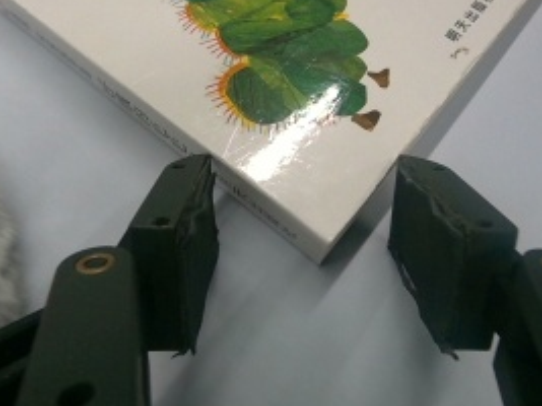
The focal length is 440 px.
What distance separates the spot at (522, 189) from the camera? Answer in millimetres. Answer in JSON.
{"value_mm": 117}
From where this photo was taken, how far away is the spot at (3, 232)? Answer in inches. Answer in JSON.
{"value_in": 4.0}
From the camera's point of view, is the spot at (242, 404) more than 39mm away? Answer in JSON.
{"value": true}
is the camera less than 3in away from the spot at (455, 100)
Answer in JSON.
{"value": false}
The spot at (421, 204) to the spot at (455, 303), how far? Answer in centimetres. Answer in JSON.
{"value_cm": 1.9}
